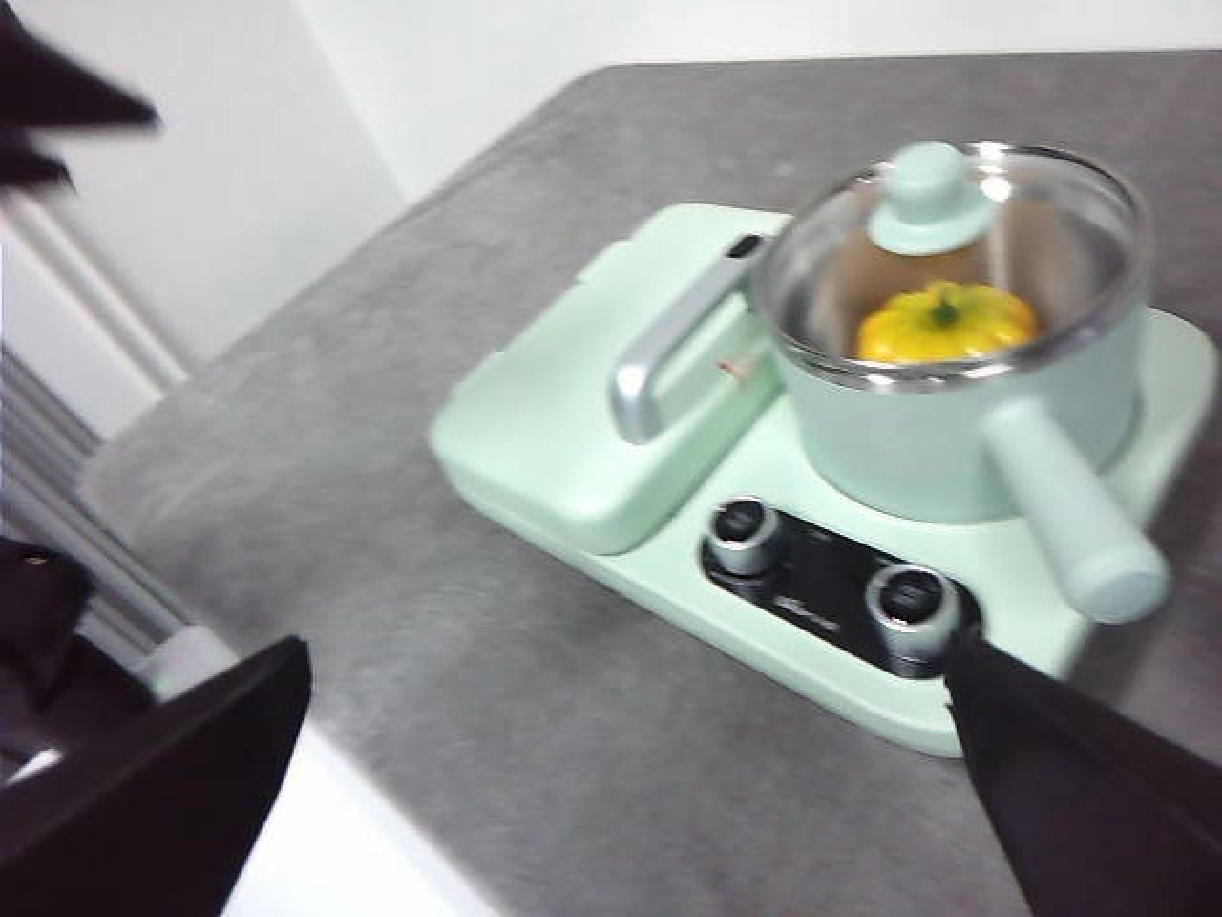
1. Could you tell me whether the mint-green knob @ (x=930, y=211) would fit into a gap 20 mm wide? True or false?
False.
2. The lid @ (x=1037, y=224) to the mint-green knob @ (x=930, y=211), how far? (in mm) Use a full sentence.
The actual distance between the lid @ (x=1037, y=224) and the mint-green knob @ (x=930, y=211) is close to 78 mm.
